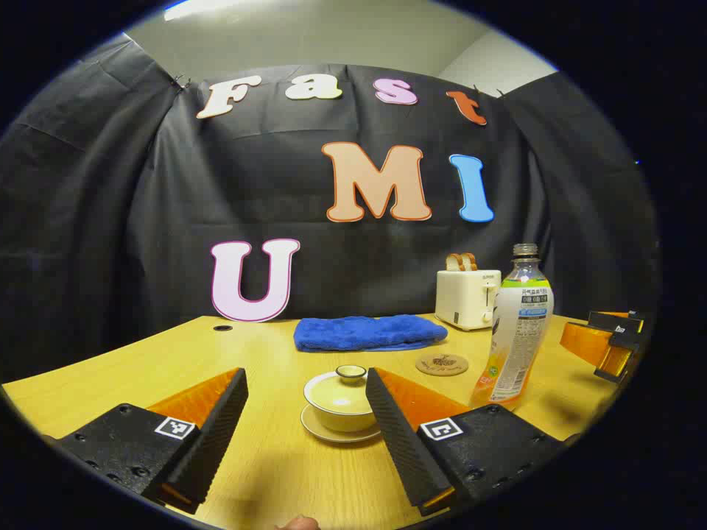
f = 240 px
Operator: distance the cream toaster at (466, 298) and the round coaster at (442, 364)
Robot: 9.3 inches.
Operator: Distance between the spot at (166, 175) and the wooden table at (132, 368) please
Robot: 29.6 inches.
Operator: Report the depth value at the wooden table at (132, 368).
Robot: 8.2 inches.
Operator: what is distance of the spot at (343, 227) to the camera
Robot: 28.8 inches.
Operator: what depth is the cream toaster at (466, 298) at
Robot: 20.3 inches.
Operator: Which has the larger depth value, the round coaster at (442, 364) or the folded blue towel at (368, 333)?
Robot: The folded blue towel.
